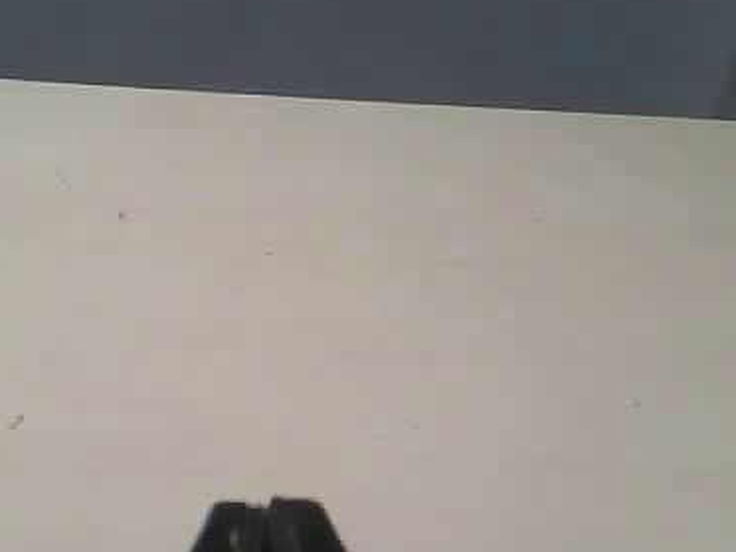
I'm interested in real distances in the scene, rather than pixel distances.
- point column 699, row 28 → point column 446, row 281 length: 19.9 in
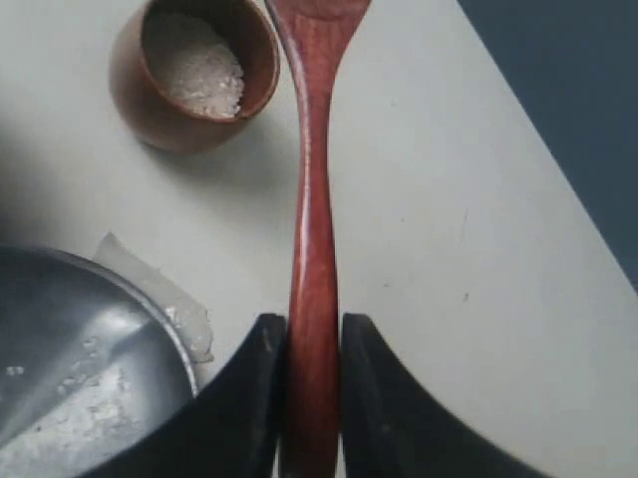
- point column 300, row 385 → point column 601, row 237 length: 19.5 in
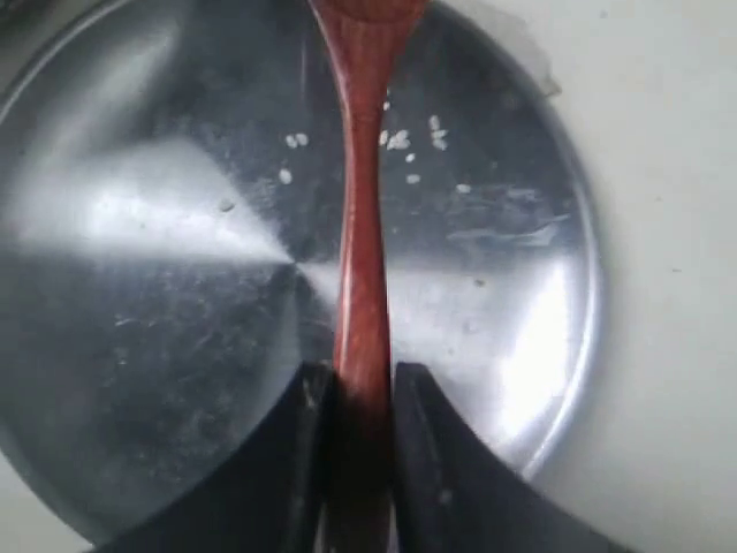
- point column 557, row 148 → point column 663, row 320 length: 2.8 in
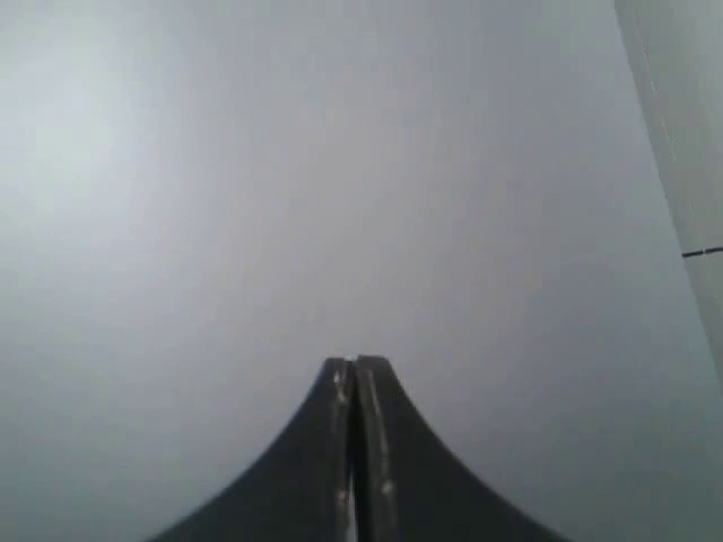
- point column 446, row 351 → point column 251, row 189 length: 8.9 in
